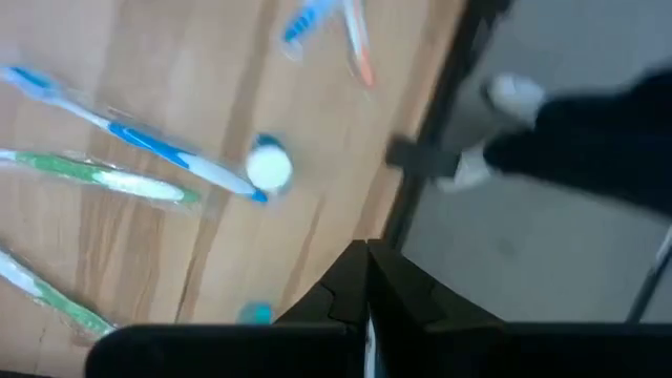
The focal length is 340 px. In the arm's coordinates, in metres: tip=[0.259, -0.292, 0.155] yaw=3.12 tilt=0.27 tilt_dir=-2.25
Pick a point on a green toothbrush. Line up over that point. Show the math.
Green toothbrush: pixel (40, 292)
Where the gripper would land: (316, 189)
Error right in the image: about -0.206 m
Error up in the image: about -0.071 m
Image right, in the arm's axes = (cos(yaw), sin(yaw)) = (cos(3.12), sin(3.12)) = (-1.000, 0.022)
Image up, in the arm's axes = (-sin(yaw), cos(yaw)) = (-0.022, -1.000)
Move = error right * image right + error up * image up = -0.206 * (-1.000, 0.022) + (-0.071) * (-0.022, -1.000) = (0.208, 0.066) m
New position = tip + move = (0.259, -0.292) + (0.208, 0.066) = (0.467, -0.226) m
Length of the move = sqrt(0.208^2 + 0.066^2) = 0.218 m
Lined up before the move (within 0.02 m)? 0.218 >= 0.02, so no
